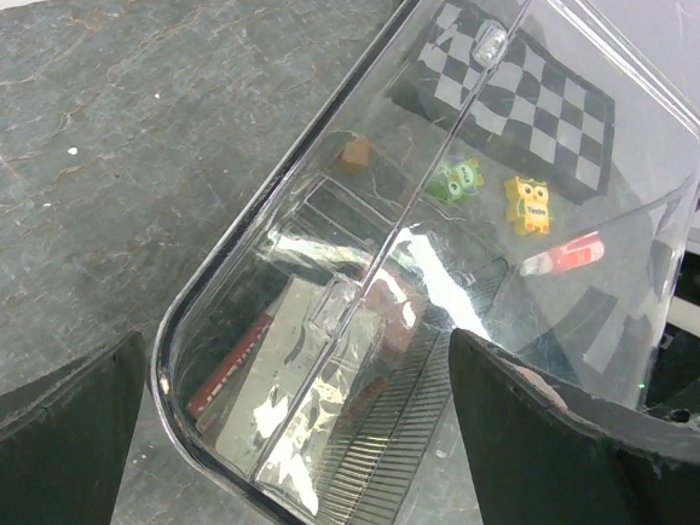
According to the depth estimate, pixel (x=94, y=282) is 416 millimeters from the camera.
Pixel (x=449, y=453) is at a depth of 512 millimeters.
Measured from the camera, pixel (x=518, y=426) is 104 millimeters away.
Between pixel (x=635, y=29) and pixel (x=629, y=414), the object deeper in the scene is pixel (x=635, y=29).
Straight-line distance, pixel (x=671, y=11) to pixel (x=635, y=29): 43 millimeters.
